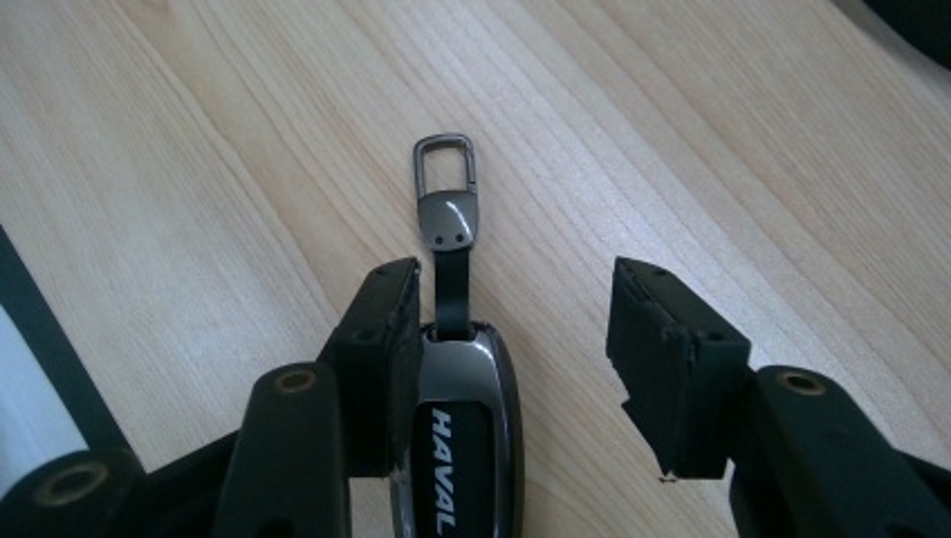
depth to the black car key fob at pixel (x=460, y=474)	14.8 centimeters.
